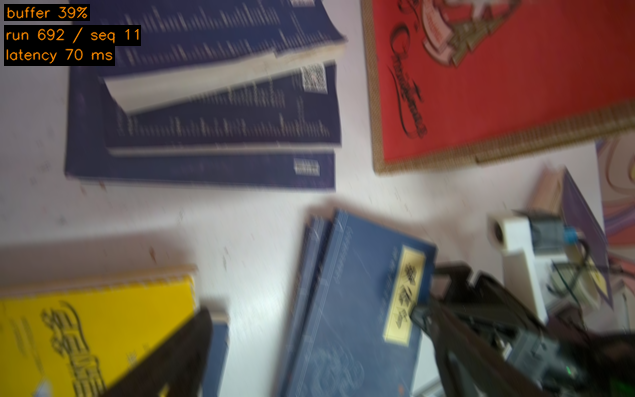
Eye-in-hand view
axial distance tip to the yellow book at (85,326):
2.7 centimeters
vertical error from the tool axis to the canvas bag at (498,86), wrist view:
Up 8.1 centimeters
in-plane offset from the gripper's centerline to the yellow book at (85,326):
Left 14.6 centimeters, down 4.3 centimeters
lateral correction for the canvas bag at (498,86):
Right 13.1 centimeters
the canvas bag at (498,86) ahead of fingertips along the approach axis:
11.6 centimeters
